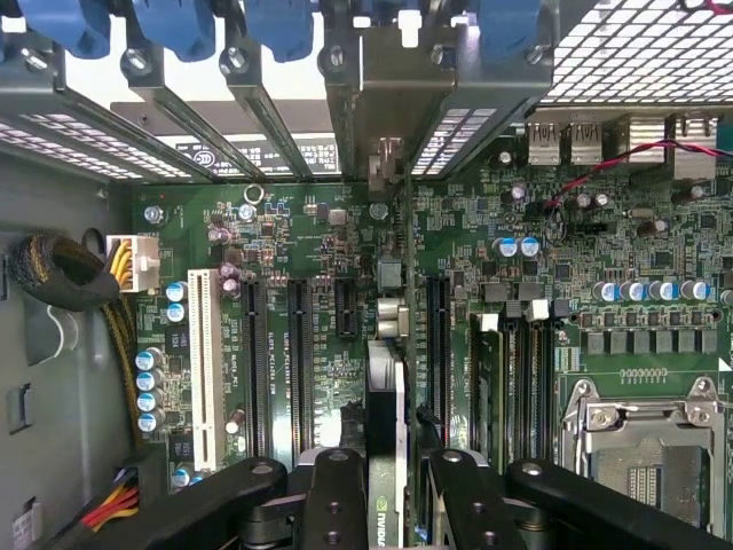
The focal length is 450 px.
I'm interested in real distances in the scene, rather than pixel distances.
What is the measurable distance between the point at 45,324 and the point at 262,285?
0.266 feet

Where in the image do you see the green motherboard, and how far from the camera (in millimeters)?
(298,229), 202 millimeters

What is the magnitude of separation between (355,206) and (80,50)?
128 millimetres

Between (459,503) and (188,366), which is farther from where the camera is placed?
(188,366)

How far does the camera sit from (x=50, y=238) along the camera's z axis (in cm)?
14.6

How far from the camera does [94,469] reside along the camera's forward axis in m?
0.180

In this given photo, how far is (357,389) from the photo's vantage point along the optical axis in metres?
0.204

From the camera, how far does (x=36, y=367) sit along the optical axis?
151 millimetres

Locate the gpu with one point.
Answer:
(387, 389)

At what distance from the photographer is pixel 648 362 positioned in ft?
0.673

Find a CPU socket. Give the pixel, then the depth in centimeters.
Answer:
[646, 448], 20.5 centimeters

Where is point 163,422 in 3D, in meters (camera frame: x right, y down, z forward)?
(-0.091, 0.064, 0.201)

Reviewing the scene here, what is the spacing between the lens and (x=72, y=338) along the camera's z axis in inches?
6.29

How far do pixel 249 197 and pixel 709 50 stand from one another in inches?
6.61

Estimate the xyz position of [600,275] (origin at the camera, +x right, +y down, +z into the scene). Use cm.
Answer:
(10.7, -0.2, 20.4)

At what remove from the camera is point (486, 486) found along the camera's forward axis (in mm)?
94

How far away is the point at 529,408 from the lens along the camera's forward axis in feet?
0.670

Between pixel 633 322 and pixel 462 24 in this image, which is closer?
pixel 462 24

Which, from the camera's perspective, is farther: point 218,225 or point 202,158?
point 218,225

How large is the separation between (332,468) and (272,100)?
0.086 metres
